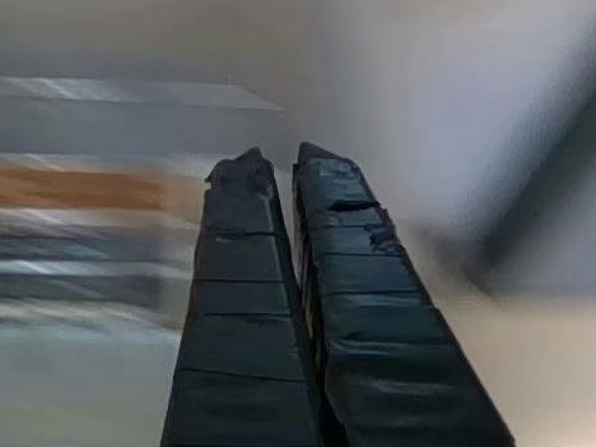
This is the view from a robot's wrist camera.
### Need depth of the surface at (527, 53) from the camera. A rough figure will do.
about 87cm

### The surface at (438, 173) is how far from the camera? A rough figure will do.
about 106cm

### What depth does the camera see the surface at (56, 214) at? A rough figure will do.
about 66cm

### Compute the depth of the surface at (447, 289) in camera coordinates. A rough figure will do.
about 124cm

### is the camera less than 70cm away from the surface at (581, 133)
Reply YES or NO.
NO

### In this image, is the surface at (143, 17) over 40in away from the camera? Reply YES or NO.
NO

